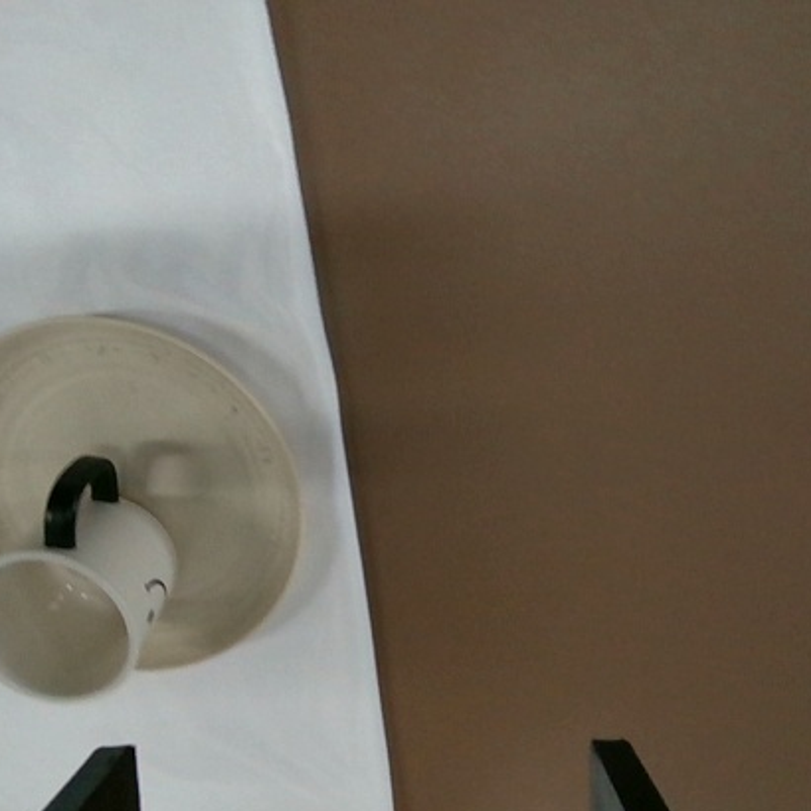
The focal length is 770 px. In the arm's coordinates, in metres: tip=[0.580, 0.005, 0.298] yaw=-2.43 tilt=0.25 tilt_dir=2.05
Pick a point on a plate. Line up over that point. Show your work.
Plate: at (58, 390)
Going straight down, the gripper lands at: (422, 396)
Offset right in the picture ≈ -0.210 m
Offset up in the picture ≈ 0.006 m
Picture right, in the arm's axes = (cos(yaw), sin(yaw)) = (cos(-2.43), sin(-2.43)) = (-0.757, -0.653)
Picture up, in the arm's axes = (-sin(yaw), cos(yaw)) = (0.653, -0.757)
Move = offset right · picture right + offset up · picture up = -0.210 · (-0.757, -0.653) + 0.006 · (0.653, -0.757) = (0.163, 0.133) m
New position = tip + move = (0.580, 0.005) + (0.163, 0.133) = (0.743, 0.138) m
Length of the move = √(0.163² + 0.133²) = 0.210 m
Lined up before moving (within 0.02 m)? 0.210 ≥ 0.02, so no
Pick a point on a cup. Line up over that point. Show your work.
Cup: at (62, 612)
Going straight down, the gripper lands at: (422, 396)
Offset right in the picture ≈ -0.229 m
Offset up in the picture ≈ -0.137 m
Picture right, in the arm's axes = (cos(yaw), sin(yaw)) = (cos(-2.43), sin(-2.43)) = (-0.757, -0.653)
Picture up, in the arm's axes = (-sin(yaw), cos(yaw)) = (0.653, -0.757)
Move = offset right · picture right + offset up · picture up = -0.229 · (-0.757, -0.653) + (-0.137) · (0.653, -0.757) = (0.084, 0.253) m
New position = tip + move = (0.580, 0.005) + (0.084, 0.253) = (0.664, 0.258) m
Length of the move = √(0.084² + 0.253²) = 0.267 m
Lined up before moving (within 0.02 m)? 0.267 ≥ 0.02, so no
